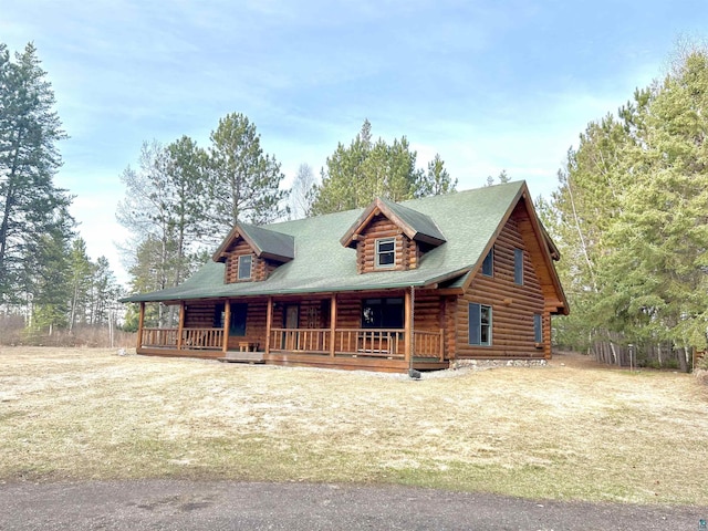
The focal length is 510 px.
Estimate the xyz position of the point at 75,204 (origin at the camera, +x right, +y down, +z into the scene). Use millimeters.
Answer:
(-19719, -4351, 36438)

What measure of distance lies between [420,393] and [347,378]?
287 cm

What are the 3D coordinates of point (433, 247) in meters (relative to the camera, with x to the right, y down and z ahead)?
(3.05, -0.70, 19.81)

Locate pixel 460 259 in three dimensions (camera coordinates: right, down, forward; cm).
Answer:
(370, -21, 1781)

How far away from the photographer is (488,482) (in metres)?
6.75

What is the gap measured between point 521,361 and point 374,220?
336 inches

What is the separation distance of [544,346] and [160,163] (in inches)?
1142

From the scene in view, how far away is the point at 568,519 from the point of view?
17.5 ft

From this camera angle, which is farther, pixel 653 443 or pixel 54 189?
pixel 54 189

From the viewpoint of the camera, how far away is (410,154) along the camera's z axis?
140 ft

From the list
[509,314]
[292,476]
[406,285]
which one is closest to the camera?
[292,476]

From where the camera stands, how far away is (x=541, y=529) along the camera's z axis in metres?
4.96

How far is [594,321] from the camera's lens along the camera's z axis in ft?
75.6

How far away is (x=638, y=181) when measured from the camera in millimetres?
21938

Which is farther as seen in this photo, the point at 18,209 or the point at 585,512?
the point at 18,209

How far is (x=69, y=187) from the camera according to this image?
1431 inches

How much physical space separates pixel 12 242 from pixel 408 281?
101 feet

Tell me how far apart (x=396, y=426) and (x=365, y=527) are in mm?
5003

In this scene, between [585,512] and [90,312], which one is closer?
[585,512]

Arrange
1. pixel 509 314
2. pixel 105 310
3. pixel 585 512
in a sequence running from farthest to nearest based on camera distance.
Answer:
pixel 105 310 → pixel 509 314 → pixel 585 512

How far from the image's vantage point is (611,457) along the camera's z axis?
8.27m

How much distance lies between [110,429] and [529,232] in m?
18.1

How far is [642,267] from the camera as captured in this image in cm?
2055
